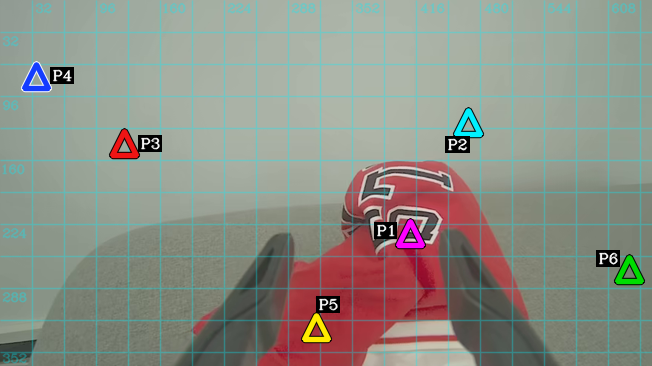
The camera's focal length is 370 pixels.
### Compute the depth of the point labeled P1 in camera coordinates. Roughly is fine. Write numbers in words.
one hundred eighty-seven millimetres

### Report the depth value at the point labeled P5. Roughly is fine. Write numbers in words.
one hundred ninety-one millimetres

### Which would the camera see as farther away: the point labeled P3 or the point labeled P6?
the point labeled P3

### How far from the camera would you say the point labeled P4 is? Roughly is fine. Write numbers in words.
four hundred twenty-five millimetres

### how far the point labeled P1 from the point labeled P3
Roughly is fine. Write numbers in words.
four hundred twenty-nine millimetres

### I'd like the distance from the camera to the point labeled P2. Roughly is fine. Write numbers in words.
six hundred nine millimetres

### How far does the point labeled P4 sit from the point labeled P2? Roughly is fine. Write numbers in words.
five hundred eighty-five millimetres

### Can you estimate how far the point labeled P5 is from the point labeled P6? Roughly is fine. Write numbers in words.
three hundred twenty-three millimetres

